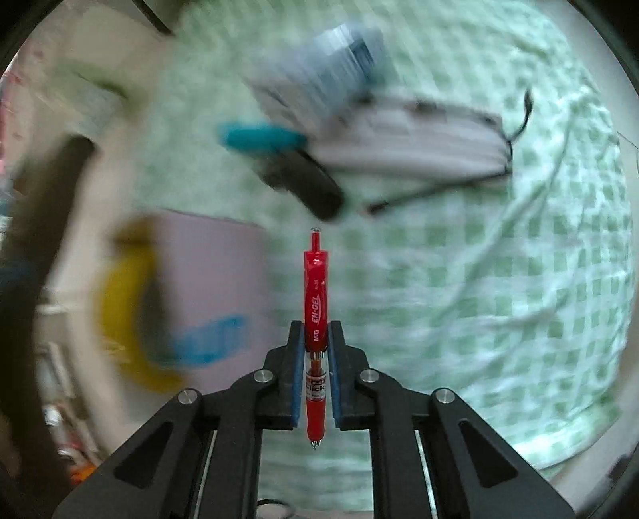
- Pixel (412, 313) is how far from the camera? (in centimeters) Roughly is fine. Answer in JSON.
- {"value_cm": 16}
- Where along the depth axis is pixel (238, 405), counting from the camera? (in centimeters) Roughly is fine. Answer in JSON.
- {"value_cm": 6}
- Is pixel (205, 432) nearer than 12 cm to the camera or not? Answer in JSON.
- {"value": true}
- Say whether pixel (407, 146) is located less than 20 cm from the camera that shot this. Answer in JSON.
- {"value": true}
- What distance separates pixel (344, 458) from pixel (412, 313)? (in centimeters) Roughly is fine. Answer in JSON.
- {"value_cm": 15}
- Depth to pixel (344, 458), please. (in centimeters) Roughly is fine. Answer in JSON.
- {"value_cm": 18}
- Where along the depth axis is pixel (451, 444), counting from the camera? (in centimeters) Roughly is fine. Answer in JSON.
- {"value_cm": 4}
